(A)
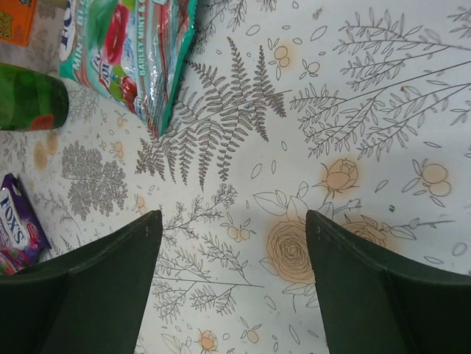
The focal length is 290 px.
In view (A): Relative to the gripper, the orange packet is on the left.
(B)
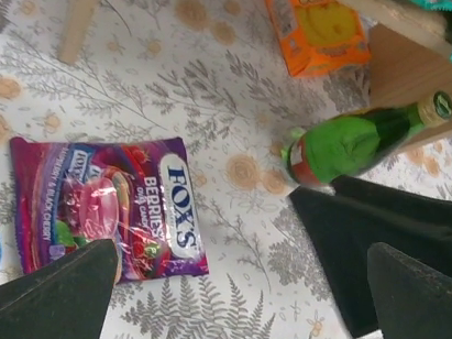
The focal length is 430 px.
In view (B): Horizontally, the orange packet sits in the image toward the right.
